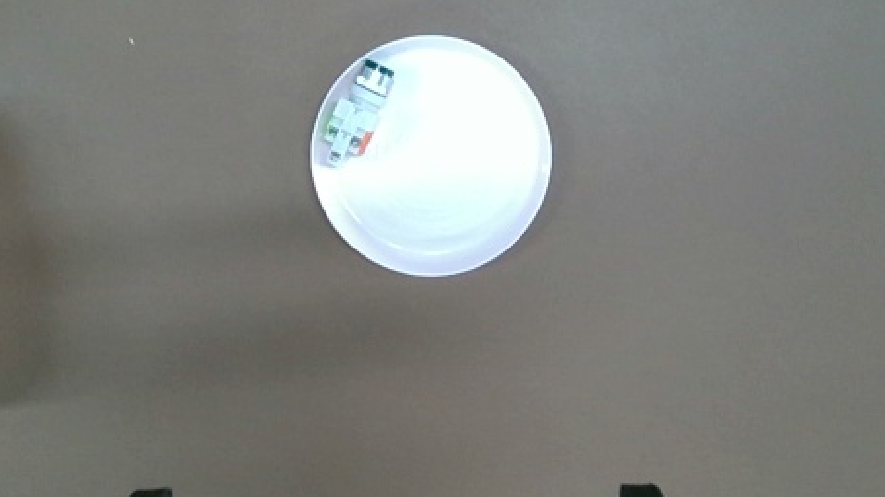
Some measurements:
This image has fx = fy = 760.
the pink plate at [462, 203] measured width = 18.5 centimeters
